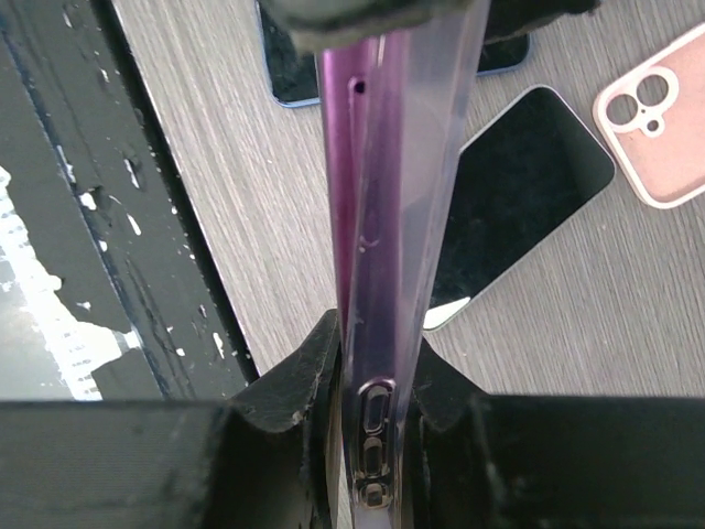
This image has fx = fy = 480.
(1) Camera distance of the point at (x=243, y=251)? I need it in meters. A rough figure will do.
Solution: around 0.31m
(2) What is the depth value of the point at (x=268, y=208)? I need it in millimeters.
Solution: around 299mm
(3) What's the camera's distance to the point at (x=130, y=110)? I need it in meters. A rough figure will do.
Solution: around 0.30m
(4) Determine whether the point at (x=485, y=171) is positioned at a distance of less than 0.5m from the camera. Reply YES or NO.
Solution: YES
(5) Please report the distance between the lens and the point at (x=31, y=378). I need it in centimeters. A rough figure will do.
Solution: around 35cm
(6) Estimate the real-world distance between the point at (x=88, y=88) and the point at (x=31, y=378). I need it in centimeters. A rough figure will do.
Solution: around 21cm
